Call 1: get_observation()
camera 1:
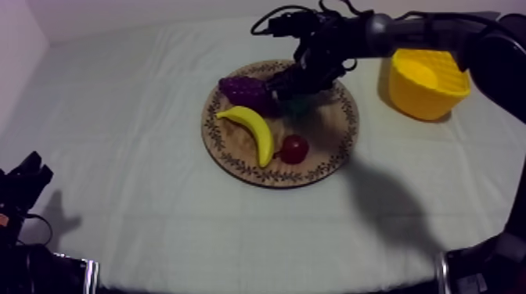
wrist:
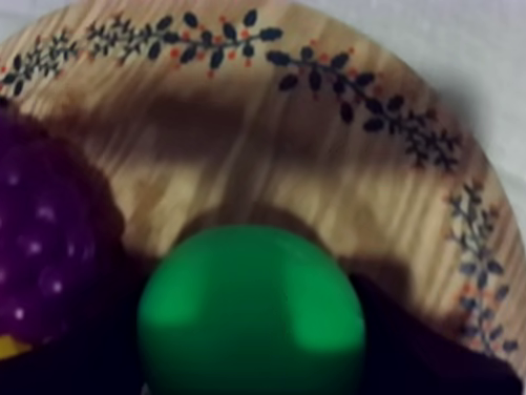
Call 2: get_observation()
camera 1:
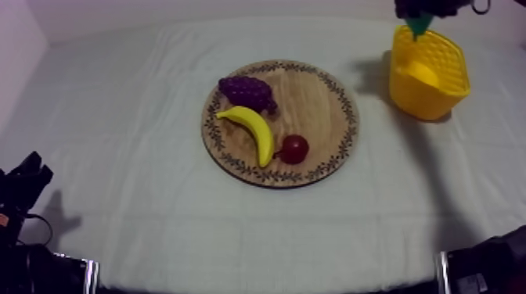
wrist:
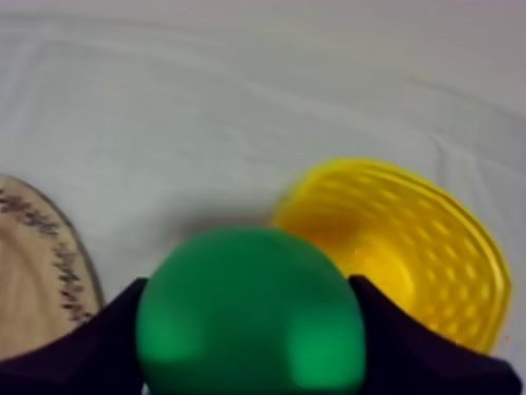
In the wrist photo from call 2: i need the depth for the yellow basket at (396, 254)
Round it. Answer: About 14 in.
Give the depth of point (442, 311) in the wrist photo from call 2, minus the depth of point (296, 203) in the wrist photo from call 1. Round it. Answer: 6 in.
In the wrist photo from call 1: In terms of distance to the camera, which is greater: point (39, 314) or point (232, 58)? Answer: Point (232, 58).
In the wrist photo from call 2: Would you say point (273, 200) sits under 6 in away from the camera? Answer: No.
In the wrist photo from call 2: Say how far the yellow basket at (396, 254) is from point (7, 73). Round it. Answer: About 17 in.
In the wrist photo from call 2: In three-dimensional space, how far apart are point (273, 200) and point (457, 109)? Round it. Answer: About 9 in.
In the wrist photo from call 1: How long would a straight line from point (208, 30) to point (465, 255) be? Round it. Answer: About 5 in.
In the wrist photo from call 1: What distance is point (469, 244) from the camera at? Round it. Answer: About 5 in.
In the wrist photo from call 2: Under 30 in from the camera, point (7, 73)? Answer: Yes.
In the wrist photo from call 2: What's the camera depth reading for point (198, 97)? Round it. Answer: About 15 in.
